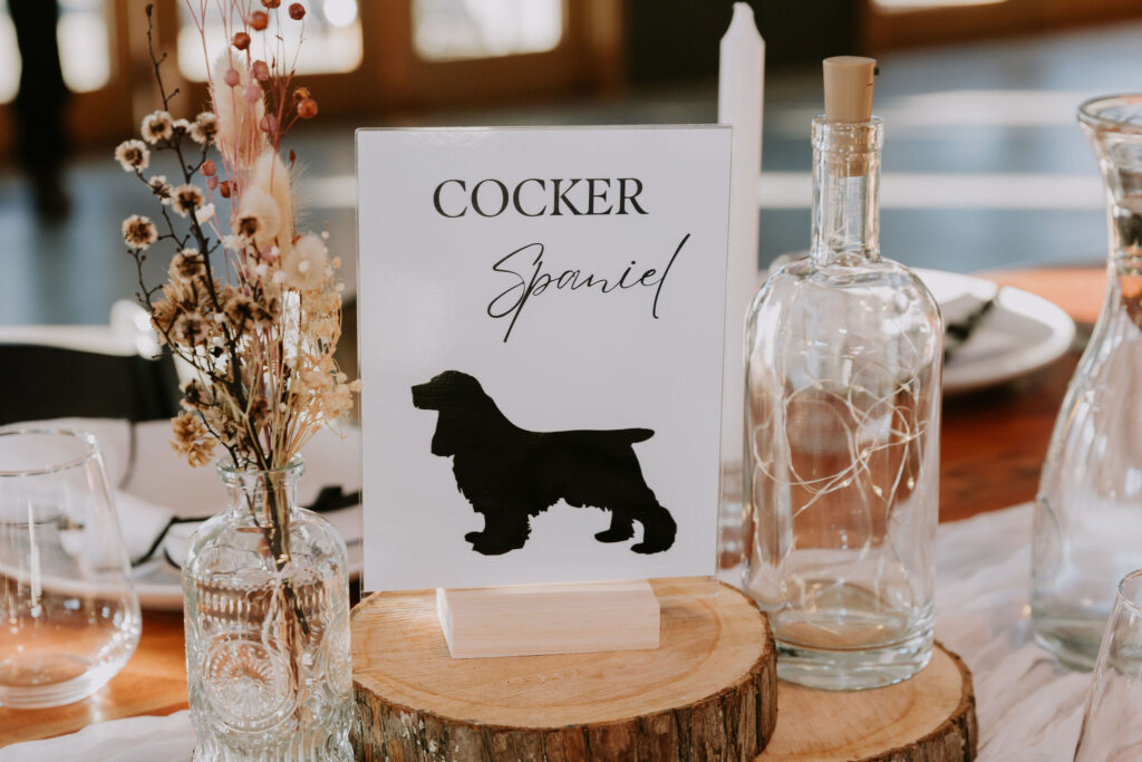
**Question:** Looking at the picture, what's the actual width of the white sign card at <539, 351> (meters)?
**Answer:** Approximately 0.155 m.

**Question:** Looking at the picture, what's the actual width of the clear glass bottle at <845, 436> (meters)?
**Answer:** Approximately 0.083 m.

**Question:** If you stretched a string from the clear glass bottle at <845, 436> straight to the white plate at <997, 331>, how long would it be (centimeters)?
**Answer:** Approximately 44.5 cm.

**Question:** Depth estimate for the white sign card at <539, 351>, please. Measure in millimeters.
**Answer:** Approximately 858 mm.

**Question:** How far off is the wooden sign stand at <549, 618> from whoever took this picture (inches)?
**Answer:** Approximately 34.6 in.

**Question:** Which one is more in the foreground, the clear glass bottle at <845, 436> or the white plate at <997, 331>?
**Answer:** The clear glass bottle.

